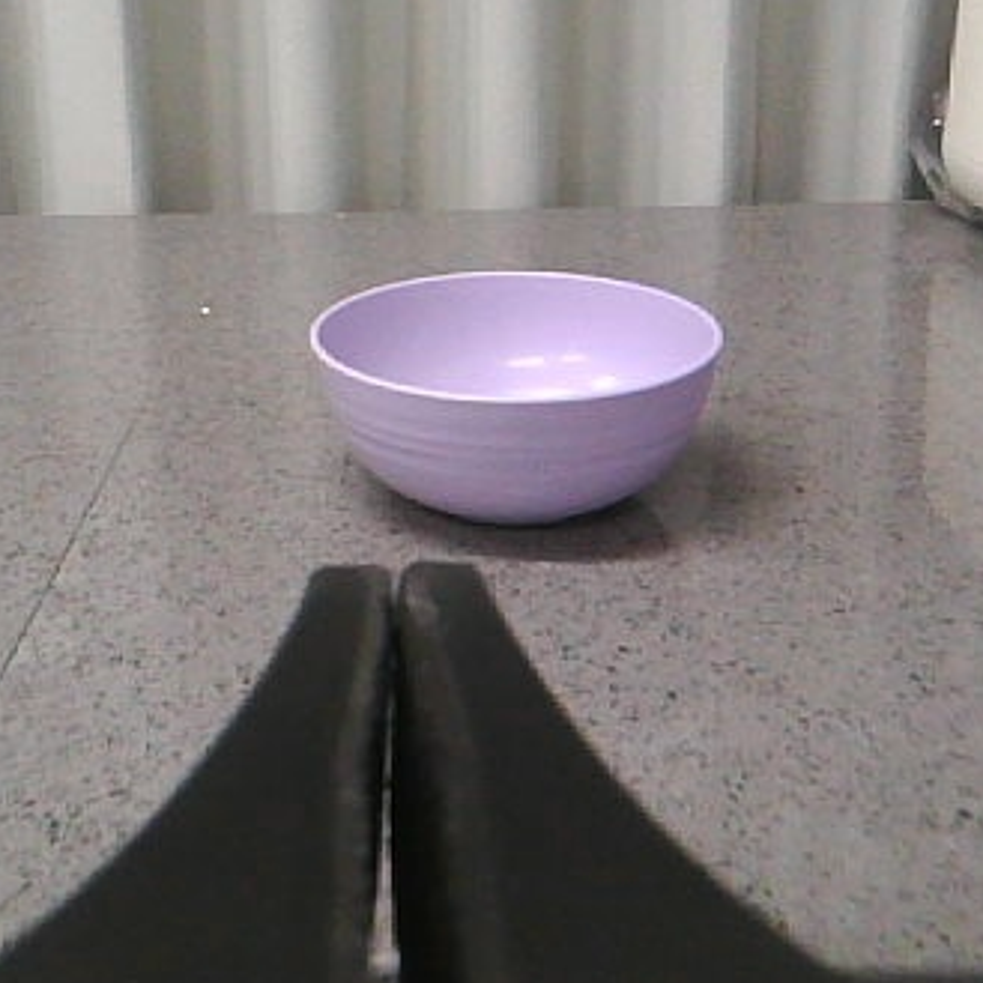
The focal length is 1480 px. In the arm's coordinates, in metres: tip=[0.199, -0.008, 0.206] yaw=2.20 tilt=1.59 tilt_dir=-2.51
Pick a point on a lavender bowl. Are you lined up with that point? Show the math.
Lavender bowl: at (551, 357)
Where the gripper would land if lowered vertically: below the picture
Error right in the picture ≈ 0.056 m
Error up in the picture ≈ 0.397 m
Picture right, in the arm's axes = (cos(yaw), sin(yaw)) = (cos(2.20), sin(2.20)) = (-0.589, 0.808)
Picture up, in the arm's axes = (-sin(yaw), cos(yaw)) = (-0.808, -0.589)
Move = error right × picture right + error up × picture up = 0.056 × (-0.589, 0.808) + 0.397 × (-0.808, -0.589) = (-0.354, -0.189) m
Goal = tip + move = (0.199, -0.008) + (-0.354, -0.189) = (-0.155, -0.197) m
Distance to move = √((-0.354)² + (-0.189)²) = 0.401 m
Lined up (within 0.02 m)? 0.401 ≥ 0.02, so no
